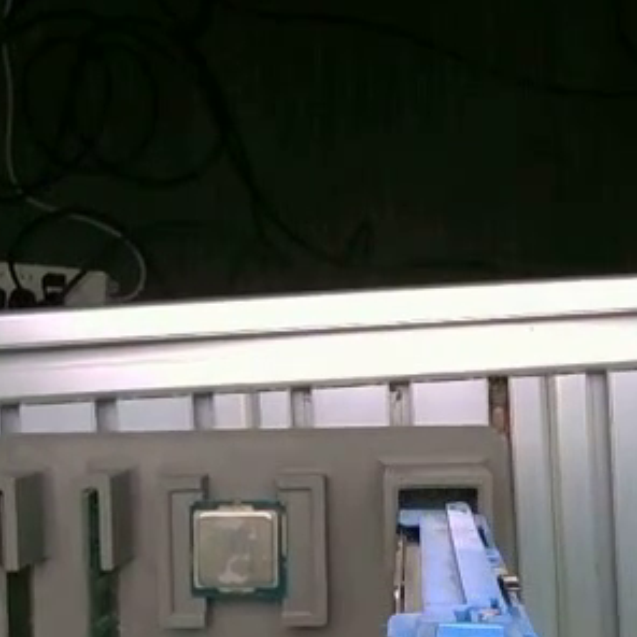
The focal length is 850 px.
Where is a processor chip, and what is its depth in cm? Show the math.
Location: (237, 558)
Opposite edges: (236, 504), (236, 592)
Apparent span = 592 - 504 = 88 px
Physical span ≈ 3.4 cm
Depth = focal length · physical span / apparent span = 850 · 3.4 / 88 = 32.8 cm
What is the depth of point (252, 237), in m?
1.185
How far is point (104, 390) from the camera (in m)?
0.345
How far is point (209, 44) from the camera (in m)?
1.178
